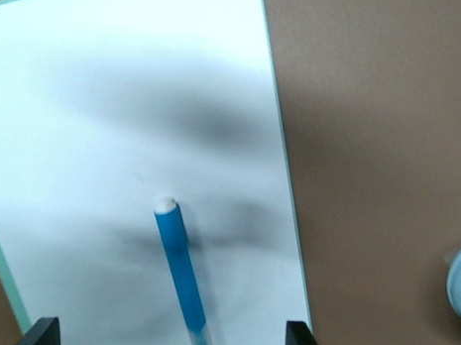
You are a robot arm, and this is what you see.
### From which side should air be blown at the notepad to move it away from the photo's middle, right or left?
right

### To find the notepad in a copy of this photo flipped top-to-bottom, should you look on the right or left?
left

